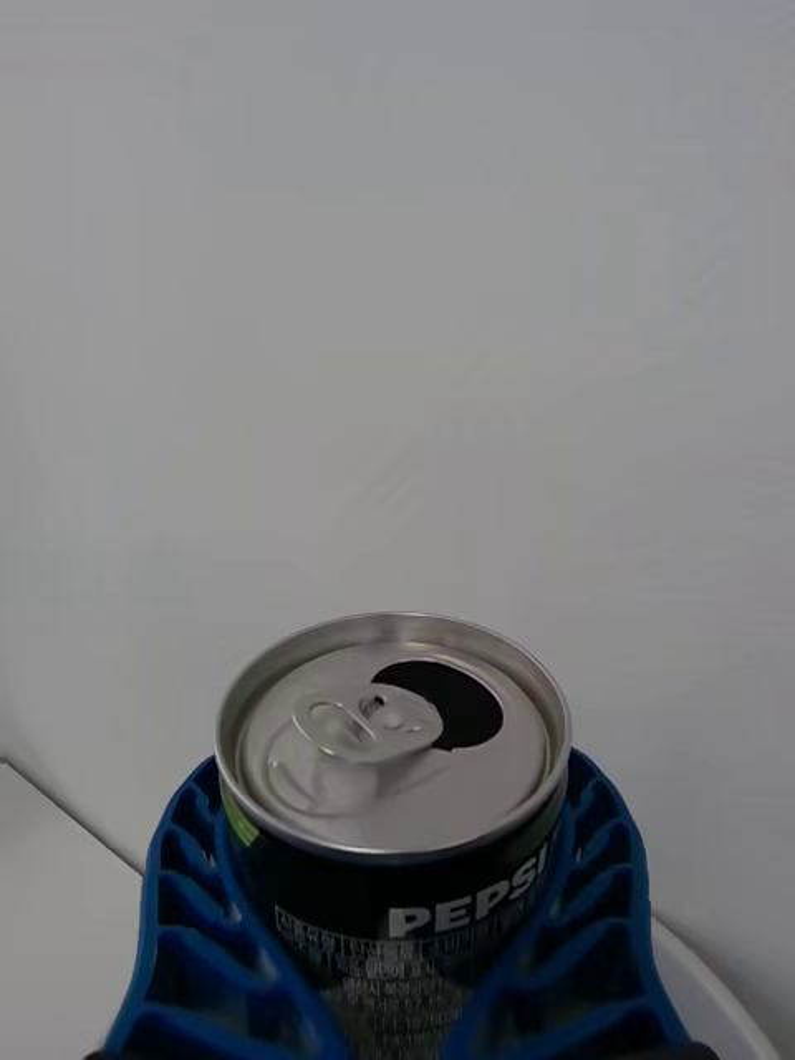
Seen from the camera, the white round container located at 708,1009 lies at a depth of 20.2cm.
